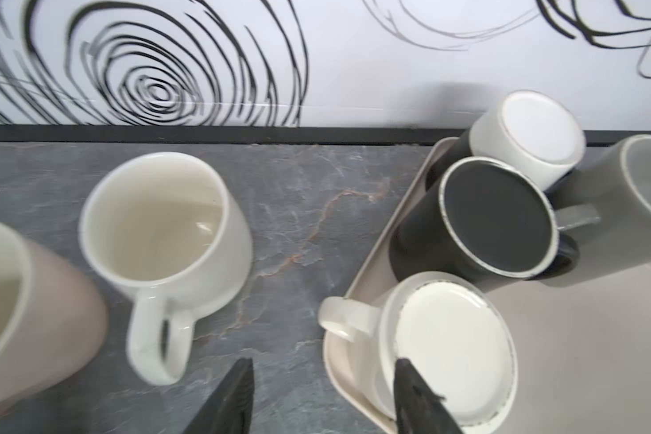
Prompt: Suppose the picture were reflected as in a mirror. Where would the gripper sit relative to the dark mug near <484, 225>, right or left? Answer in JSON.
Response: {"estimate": "right"}

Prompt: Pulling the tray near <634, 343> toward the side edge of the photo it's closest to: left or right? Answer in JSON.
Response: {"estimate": "right"}

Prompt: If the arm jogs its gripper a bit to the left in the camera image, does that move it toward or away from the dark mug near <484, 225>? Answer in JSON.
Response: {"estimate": "away from"}

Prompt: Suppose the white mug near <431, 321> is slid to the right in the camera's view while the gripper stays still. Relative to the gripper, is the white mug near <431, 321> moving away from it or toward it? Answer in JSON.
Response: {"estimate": "away from it"}

